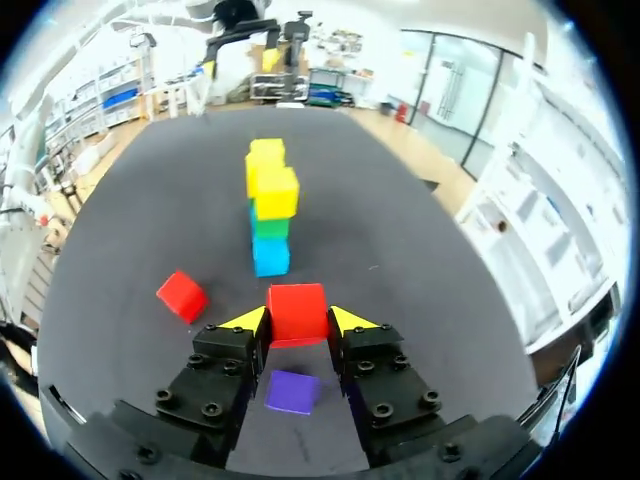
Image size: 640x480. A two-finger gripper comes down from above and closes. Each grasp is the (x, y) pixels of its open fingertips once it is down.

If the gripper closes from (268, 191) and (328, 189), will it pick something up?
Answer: No

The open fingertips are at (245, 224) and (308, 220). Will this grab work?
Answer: Yes

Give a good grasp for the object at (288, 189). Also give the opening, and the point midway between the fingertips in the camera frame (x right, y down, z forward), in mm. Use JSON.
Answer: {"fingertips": [[236, 195], [299, 191]], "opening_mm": 59, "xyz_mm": [-36, -37, 192]}

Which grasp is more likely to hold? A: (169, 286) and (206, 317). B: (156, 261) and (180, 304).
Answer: A

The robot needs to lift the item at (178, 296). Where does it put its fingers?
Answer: [[163, 312], [191, 277]]

